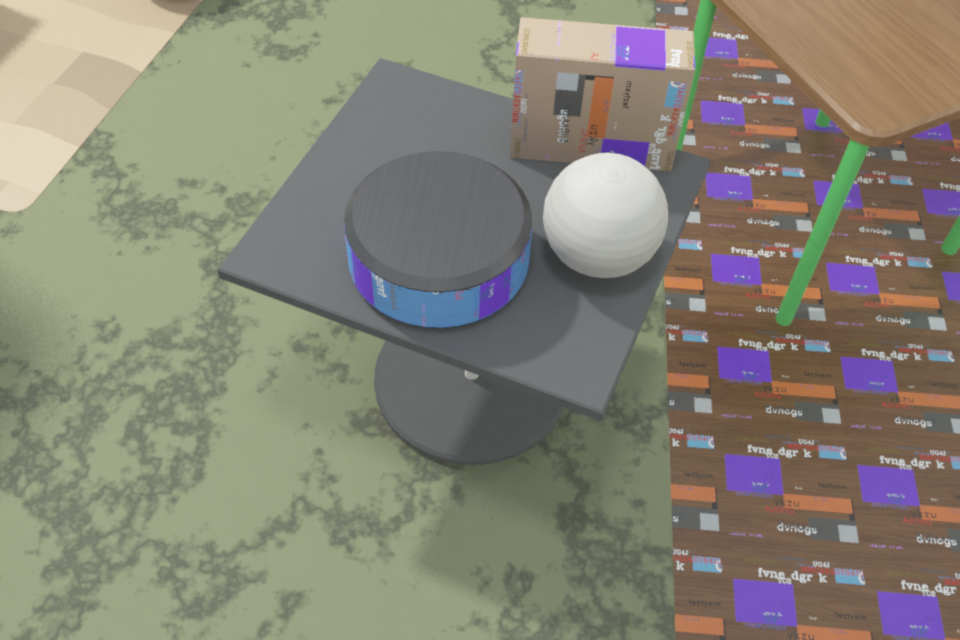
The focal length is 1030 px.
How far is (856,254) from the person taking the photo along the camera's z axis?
1914mm

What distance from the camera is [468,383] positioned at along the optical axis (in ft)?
2.05

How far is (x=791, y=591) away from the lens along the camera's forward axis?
1.52 m

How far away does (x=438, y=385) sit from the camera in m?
0.62

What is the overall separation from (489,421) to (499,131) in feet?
0.56

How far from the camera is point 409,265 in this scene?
1.457 ft

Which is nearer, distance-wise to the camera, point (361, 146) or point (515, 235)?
point (515, 235)

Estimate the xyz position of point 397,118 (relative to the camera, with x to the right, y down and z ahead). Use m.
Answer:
(-0.044, -0.107, 0.550)

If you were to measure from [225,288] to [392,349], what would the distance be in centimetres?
12.4

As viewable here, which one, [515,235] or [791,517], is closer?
[515,235]

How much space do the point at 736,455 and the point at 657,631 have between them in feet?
3.79

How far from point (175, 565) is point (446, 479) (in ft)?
0.51

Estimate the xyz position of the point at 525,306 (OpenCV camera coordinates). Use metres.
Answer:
(0.021, -0.006, 0.476)

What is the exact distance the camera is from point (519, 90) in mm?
497

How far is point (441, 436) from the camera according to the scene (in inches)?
23.66

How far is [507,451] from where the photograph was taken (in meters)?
0.60

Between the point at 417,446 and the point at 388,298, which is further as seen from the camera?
the point at 417,446
